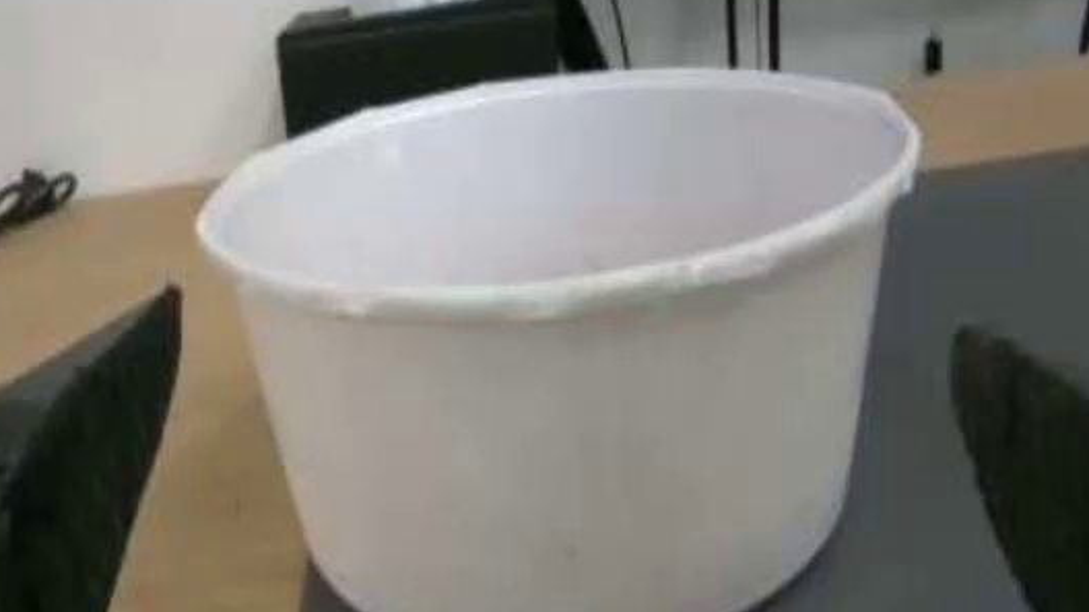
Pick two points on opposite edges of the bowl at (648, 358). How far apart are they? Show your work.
Real size ≈ 17.0 cm
Edge pixels: (267, 403), (871, 333)
Apparent size = √((871 - 267)² + (403 - 333)²) = 608 px
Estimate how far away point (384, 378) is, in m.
0.246
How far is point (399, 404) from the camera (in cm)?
24.9
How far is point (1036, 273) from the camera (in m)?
0.465
